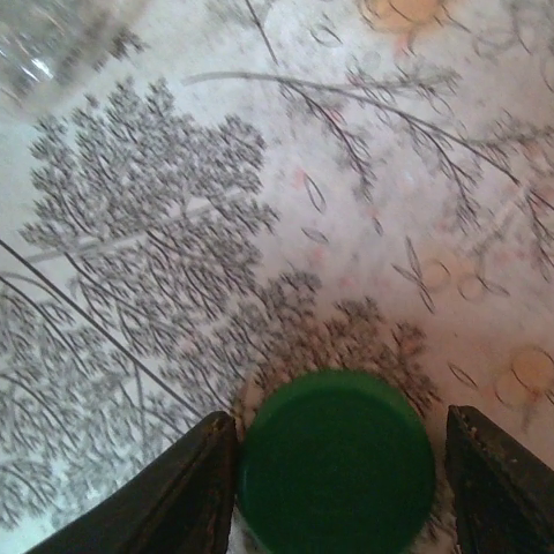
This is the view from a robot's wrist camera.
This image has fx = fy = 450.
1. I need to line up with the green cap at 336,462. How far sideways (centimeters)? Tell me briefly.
0.2 cm to the left to line up with the green cap at 336,462.
